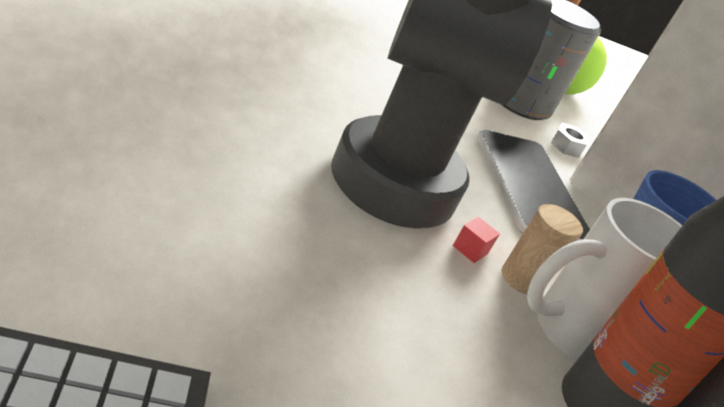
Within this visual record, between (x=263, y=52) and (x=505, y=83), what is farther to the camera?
(x=263, y=52)

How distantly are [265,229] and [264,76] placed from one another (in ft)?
0.676

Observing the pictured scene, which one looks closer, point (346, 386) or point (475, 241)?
point (346, 386)

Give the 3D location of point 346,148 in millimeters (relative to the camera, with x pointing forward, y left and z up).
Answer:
(544, 12, 41)

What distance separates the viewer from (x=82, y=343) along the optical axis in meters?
0.374

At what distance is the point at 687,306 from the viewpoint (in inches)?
15.32

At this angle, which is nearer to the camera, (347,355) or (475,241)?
(347,355)

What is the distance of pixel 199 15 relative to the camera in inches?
27.46

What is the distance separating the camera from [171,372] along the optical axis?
36.2 centimetres

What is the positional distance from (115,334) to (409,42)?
25.1 centimetres

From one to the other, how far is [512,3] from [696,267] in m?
0.195

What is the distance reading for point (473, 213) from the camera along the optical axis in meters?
0.595

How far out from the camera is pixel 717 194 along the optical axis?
2.028 ft

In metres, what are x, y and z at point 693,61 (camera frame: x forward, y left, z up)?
(0.599, -0.269, 0.116)

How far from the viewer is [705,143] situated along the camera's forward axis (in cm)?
61.2

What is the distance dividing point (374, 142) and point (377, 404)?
0.212 m

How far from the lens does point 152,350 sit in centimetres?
38.5
